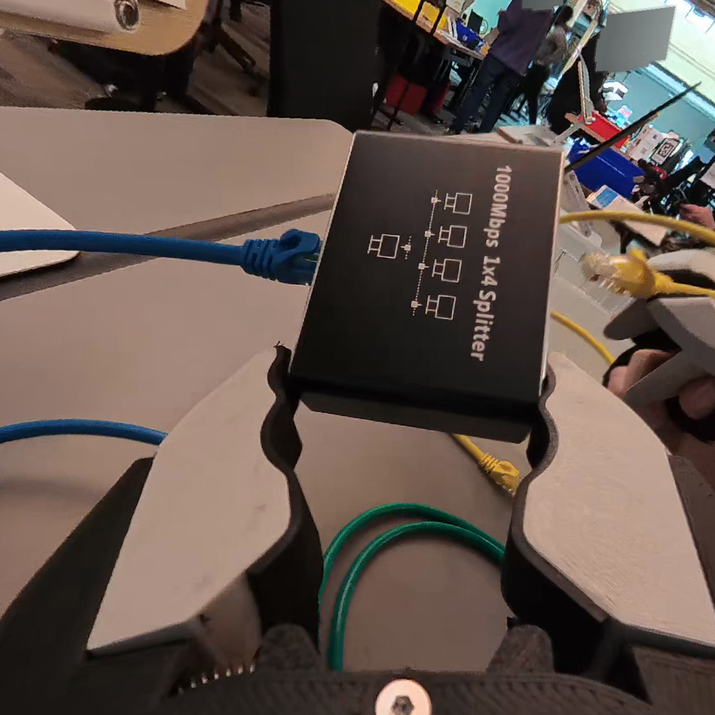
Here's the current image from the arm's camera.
Q: Depth reading at the grey table at <70, 370>?
A: Around 25.0 centimeters.
Q: Depth reading at the black switch at <427, 273>?
A: Around 12.2 centimeters.
Q: Depth reading at pixel <620, 516>?
A: Around 7.0 centimeters.
Q: Depth reading at pixel <708, 395>?
A: Around 18.8 centimeters.
